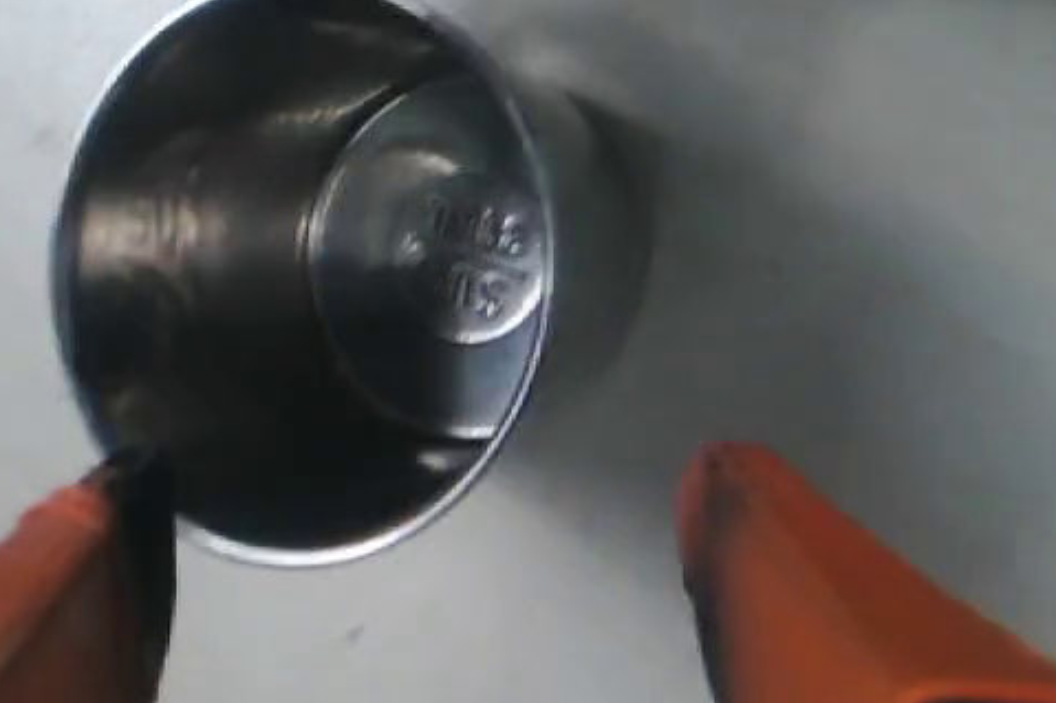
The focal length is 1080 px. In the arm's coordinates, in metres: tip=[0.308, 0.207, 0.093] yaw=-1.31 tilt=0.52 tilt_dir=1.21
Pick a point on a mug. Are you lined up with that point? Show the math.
Mug: pixel (309, 294)
Spot straight below the gripper: (654, 377)
Offset right in the image ≈ -0.067 m
Offset up in the image ≈ 0.013 m
Image right, in the arm's axes = (cos(yaw), sin(yaw)) = (cos(-1.31), sin(-1.31)) = (0.258, -0.966)
Image up, in the arm's axes = (-sin(yaw), cos(yaw)) = (0.966, 0.258)
Move = offset right * image right + offset up * image up = -0.067 * (0.258, -0.966) + 0.013 * (0.966, 0.258) = (-0.005, 0.068) m
Target = tip + move = (0.308, 0.207) + (-0.005, 0.068) = (0.303, 0.275) m
Distance to move = sqrt((-0.005)^2 + 0.068^2) = 0.068 m
Lined up (within 0.02 m)? 0.068 >= 0.02, so no
